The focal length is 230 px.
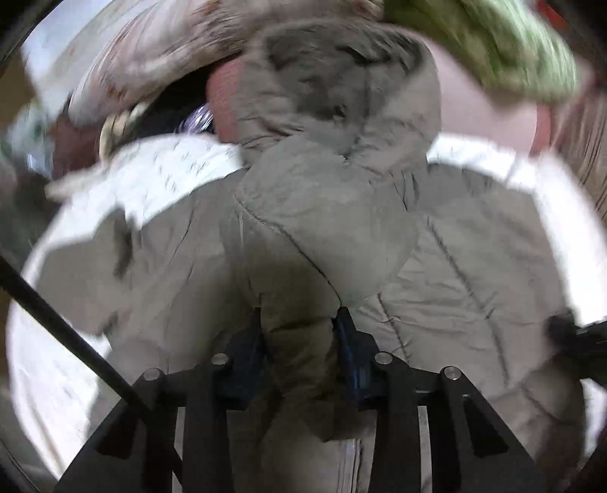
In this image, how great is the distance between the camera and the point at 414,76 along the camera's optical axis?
192 millimetres

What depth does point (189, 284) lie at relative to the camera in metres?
0.180

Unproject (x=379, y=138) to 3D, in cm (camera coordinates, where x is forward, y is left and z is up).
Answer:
(21.6, -8.2, 12.2)

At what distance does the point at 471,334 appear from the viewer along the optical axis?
0.129 metres

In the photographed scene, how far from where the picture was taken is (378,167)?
216mm

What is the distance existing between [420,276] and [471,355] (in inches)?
2.87

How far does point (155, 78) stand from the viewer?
29.2cm

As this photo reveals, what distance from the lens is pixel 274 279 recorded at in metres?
0.117

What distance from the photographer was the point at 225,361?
0.240 feet

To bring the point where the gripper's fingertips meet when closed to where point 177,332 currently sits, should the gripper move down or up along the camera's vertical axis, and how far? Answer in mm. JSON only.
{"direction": "down", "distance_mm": 27}

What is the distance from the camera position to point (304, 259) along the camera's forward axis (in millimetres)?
122

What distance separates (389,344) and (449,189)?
0.171 m

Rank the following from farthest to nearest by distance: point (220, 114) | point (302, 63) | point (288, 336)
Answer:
point (220, 114) > point (302, 63) > point (288, 336)

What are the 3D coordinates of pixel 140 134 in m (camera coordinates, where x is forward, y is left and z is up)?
(0.395, 0.381, 0.280)

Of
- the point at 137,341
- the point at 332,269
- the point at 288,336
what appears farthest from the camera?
the point at 137,341

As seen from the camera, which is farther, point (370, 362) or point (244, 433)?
point (244, 433)

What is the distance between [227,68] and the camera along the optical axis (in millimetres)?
304

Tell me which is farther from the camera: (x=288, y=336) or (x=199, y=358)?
(x=199, y=358)

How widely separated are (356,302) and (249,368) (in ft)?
0.309

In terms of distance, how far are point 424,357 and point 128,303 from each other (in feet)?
0.818

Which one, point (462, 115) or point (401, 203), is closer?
point (401, 203)

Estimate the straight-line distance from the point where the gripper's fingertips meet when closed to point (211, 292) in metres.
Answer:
0.083

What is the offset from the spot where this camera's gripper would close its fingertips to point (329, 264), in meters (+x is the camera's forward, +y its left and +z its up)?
(-0.001, -0.015, 0.028)

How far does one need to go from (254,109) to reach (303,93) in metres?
0.095

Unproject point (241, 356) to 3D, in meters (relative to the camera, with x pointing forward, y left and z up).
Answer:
(0.081, 0.023, -0.039)

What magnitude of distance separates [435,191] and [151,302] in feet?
0.951

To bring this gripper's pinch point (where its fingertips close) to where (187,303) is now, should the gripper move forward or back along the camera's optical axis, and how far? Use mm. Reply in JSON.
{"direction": "forward", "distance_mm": 40}
